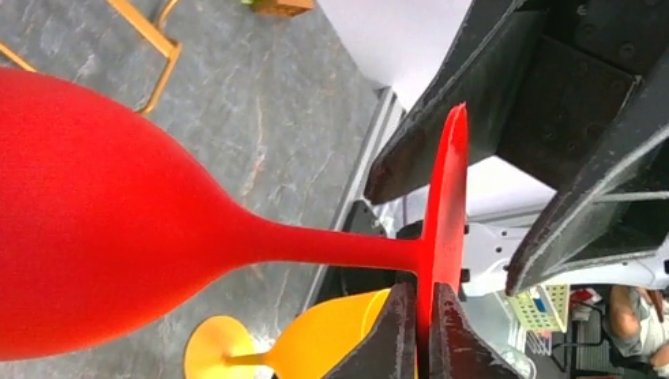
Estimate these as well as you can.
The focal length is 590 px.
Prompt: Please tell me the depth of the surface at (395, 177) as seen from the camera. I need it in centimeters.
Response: 17.2 cm

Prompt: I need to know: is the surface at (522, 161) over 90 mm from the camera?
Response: Yes

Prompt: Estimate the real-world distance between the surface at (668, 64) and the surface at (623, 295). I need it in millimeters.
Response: 3752 mm

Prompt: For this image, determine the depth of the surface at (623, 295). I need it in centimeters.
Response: 342.1 cm

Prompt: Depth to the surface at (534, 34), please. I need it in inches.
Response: 7.8 in

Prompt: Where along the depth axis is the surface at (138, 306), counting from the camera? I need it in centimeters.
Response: 15.5 cm

